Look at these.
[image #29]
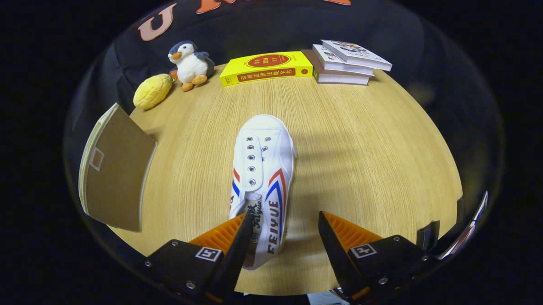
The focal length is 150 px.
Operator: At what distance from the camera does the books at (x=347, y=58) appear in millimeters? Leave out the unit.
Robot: 265
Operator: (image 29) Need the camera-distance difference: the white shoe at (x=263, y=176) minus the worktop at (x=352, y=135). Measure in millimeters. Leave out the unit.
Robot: -77
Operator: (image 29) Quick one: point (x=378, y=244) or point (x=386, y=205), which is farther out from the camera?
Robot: point (x=386, y=205)
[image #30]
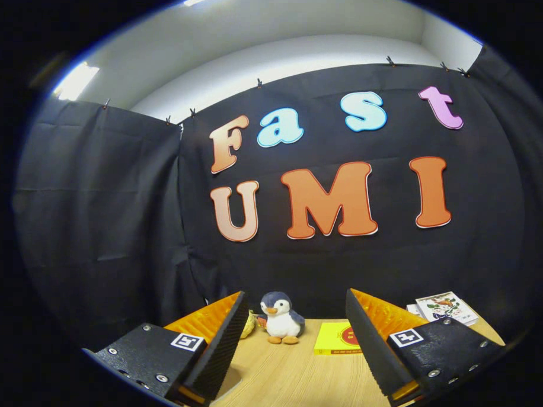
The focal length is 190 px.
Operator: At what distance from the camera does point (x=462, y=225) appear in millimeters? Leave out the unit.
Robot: 448
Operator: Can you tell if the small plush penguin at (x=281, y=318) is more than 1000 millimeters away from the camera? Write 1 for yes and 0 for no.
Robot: 0
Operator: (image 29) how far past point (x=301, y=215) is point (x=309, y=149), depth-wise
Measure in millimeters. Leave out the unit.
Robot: 54
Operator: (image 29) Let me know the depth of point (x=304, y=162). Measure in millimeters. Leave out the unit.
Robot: 231
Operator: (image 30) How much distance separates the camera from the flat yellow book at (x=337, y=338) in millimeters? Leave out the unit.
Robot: 408
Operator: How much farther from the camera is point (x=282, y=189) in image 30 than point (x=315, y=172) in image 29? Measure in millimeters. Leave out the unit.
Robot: 591
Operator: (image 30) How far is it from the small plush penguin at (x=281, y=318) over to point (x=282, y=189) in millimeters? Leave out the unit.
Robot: 563
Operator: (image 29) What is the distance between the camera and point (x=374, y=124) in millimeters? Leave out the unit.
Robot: 251
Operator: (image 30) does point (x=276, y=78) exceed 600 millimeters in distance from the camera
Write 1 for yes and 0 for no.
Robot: 1
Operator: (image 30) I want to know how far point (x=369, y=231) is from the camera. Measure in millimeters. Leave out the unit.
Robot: 626
